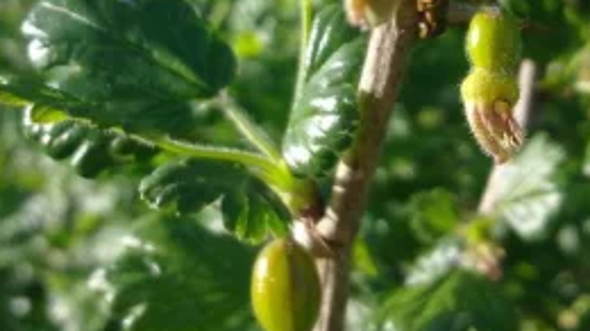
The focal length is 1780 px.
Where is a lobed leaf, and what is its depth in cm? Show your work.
Position in the image: (325, 96)
Edges: (309, 173), (341, 10)
Size in pixels = √((341 − 309)² + (173 − 10)²) = 166 px
True size ≈ 1.4 cm
Distance = focal length × true size ÷ size in pixels = 1780 × 1.4 ÷ 166 = 15.0 cm
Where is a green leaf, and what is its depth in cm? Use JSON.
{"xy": [119, 60], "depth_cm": 16.5}
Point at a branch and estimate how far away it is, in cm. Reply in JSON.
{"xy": [371, 96], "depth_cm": 14.6}
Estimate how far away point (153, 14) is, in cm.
16.9
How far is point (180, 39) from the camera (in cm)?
16.9
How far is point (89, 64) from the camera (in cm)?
16.4
